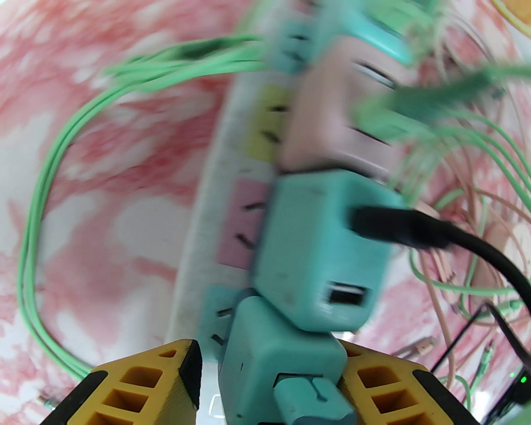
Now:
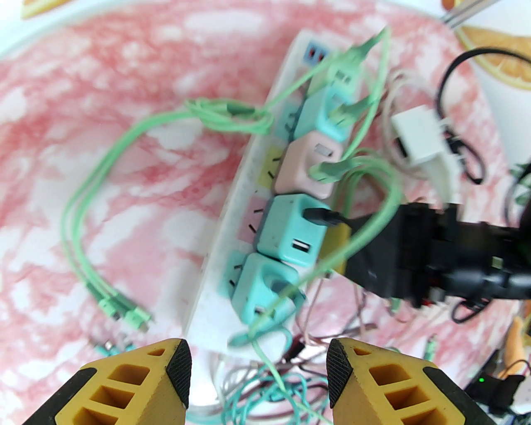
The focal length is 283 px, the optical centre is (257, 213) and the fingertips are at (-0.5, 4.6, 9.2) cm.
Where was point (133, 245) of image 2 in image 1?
[75, 255]
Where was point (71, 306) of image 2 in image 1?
[18, 338]
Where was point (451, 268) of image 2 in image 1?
out of view
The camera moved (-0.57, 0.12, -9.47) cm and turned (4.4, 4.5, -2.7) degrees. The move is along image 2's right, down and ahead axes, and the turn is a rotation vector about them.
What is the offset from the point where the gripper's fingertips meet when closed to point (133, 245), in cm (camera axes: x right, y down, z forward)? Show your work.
Same point in image 1: (75, 255)
Lens distortion: too large to triangulate
Depth ≈ 20.4 cm
Right of the camera ≈ -9.7 cm
Down from the camera ≈ 2.5 cm
From the fingertips = (right, down, depth) - fingertips = (-9.7, 2.5, 20.4) - (-0.5, 4.6, 9.2) = (-9.2, -2.1, 11.2) cm
Between the fingers? no
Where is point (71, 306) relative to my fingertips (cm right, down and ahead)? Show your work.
Same point in image 1: (18, 338)
Lens distortion: too large to triangulate
Depth ≈ 18.4 cm
Right of the camera ≈ -15.5 cm
Down from the camera ≈ 7.7 cm
From the fingertips = (right, down, depth) - fingertips = (-15.5, 7.7, 18.4) - (-0.5, 4.6, 9.2) = (-15.0, 3.1, 9.2) cm
Between the fingers? no
